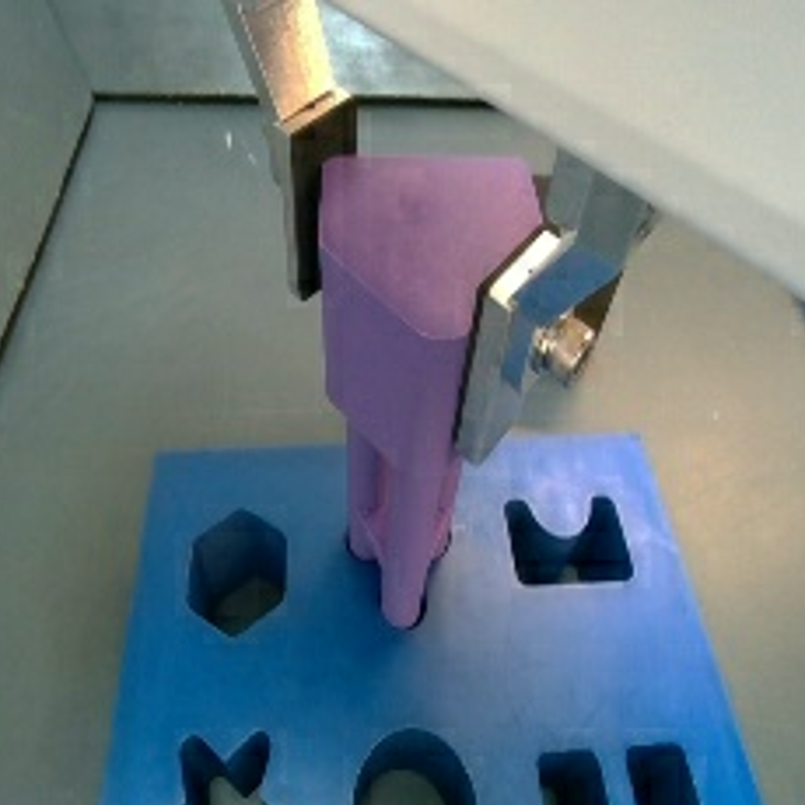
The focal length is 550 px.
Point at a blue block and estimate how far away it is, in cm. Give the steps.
Position in the image: (558, 659)
Edges: (127, 666), (715, 666)
Size in pixels = 715 − 127 = 588 px
Real size ≈ 22.4 cm
Distance from the camera = focal length × real size / size in pixels = 550 × 22.4 / 588 = 21.0 cm
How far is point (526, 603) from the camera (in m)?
0.219
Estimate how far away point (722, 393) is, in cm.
33.5
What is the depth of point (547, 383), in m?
0.336
